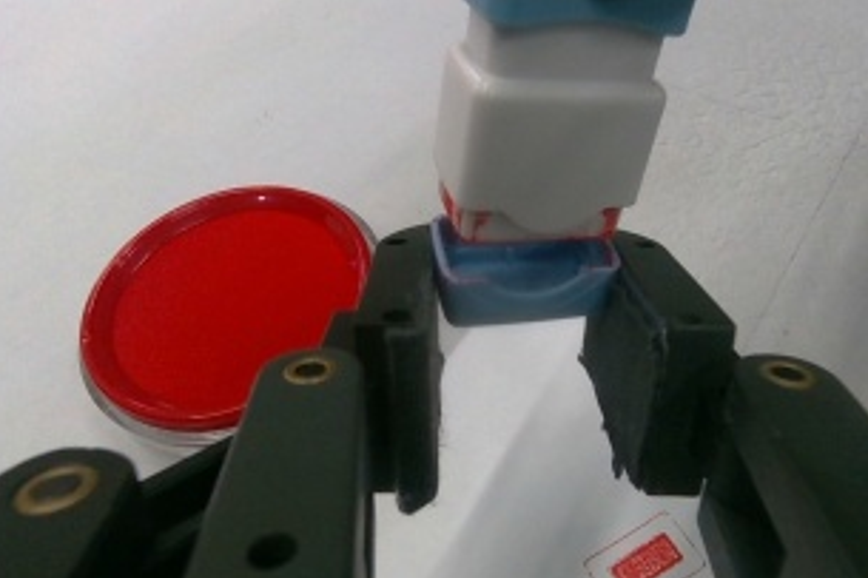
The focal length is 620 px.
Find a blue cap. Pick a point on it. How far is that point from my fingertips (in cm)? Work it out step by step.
Where the fingertips would meet: pixel (500, 312), depth ≈ 10.8 cm
Blue cap: pixel (525, 289), depth ≈ 9.5 cm
Ahead = object depth - fingertip depth = 9.5 - 10.8 = -1.3 cm
Right of the fingertips ≈ 0.3 cm
Down from the fingertips ≈ -0.3 cm
Straight-line distance = √(ahead² + right² + down²) = √((-1.3)² + 0.3² + (-0.3)²) = 1.4 cm
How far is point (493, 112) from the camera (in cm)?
8.4
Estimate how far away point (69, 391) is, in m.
0.164
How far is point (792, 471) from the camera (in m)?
0.061
